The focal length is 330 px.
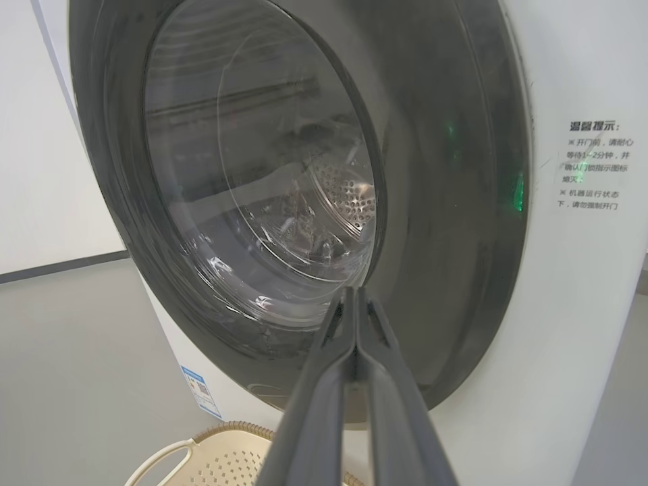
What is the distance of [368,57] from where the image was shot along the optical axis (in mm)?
163

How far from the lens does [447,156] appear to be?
15.6 centimetres

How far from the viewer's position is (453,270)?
177mm

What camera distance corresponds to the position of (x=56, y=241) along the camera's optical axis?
1469 mm

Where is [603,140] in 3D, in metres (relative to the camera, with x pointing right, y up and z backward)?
(0.131, 0.048, -0.145)

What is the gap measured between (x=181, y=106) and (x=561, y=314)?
379 millimetres

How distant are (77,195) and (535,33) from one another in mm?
1753

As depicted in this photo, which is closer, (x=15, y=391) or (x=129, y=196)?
(x=129, y=196)

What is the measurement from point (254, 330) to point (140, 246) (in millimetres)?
183

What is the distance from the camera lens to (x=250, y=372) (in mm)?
363

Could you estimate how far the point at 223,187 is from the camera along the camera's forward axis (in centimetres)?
41.6

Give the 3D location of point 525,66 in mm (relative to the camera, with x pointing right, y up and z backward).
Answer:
(99, 87, -154)

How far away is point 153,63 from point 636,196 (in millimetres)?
380

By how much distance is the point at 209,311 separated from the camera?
39.3 centimetres

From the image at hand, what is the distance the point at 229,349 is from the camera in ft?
1.24

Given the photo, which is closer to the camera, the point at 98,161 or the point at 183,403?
the point at 98,161

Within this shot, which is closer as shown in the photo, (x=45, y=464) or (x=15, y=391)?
(x=45, y=464)
